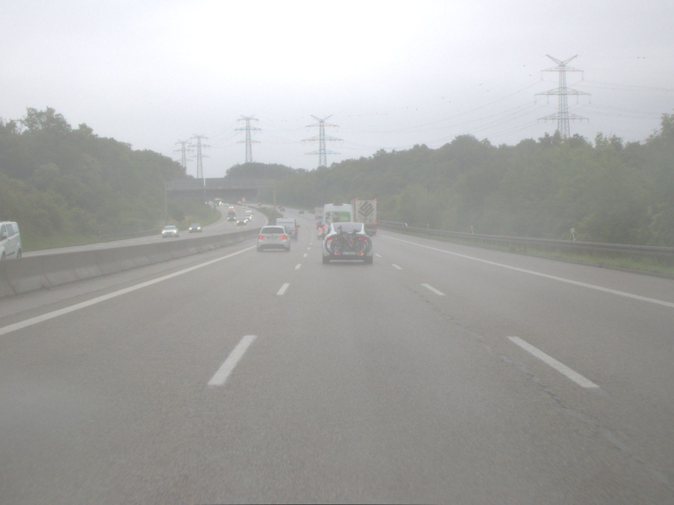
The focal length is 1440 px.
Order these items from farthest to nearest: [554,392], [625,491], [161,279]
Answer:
[161,279] → [554,392] → [625,491]

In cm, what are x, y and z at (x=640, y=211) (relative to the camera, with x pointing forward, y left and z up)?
(6531, -1367, 184)

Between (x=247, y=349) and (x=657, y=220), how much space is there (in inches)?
1919

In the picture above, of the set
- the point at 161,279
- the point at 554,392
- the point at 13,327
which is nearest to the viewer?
the point at 554,392

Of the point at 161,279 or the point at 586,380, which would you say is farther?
the point at 161,279

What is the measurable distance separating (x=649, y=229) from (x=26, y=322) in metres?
45.3

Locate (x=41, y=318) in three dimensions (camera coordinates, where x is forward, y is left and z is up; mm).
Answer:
(23269, 4778, -1060)

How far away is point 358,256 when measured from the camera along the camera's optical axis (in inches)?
2055

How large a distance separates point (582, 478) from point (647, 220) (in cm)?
5682

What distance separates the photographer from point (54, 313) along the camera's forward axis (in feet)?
79.7

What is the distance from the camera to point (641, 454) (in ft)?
31.7

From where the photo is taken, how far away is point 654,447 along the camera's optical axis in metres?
10.0

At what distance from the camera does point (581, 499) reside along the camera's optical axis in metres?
7.99

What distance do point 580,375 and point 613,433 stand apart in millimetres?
3945

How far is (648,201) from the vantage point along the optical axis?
65.2m

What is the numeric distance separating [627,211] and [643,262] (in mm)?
21168

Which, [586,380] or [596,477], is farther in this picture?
[586,380]

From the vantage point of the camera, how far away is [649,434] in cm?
1045

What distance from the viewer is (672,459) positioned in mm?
9434

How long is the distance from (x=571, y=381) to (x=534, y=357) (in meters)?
2.03

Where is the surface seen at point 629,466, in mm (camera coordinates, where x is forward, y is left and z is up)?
(9152, -1844, -1339)

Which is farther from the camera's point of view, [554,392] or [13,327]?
[13,327]

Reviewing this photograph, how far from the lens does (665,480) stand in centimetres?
874
